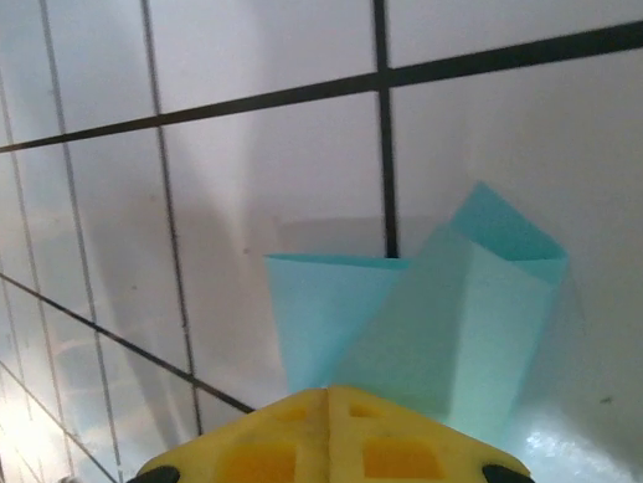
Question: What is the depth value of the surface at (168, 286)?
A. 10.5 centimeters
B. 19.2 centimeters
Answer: B

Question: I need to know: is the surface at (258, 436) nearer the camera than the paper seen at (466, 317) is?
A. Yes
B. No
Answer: A

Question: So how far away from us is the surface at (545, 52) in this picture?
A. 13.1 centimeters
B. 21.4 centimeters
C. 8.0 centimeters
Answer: C

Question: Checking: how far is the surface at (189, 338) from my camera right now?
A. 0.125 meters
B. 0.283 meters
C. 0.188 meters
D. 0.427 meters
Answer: C

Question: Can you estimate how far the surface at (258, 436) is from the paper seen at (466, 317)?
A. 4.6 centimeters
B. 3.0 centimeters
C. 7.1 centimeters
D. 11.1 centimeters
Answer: A

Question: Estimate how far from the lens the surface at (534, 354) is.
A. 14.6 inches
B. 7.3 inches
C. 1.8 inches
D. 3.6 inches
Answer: D

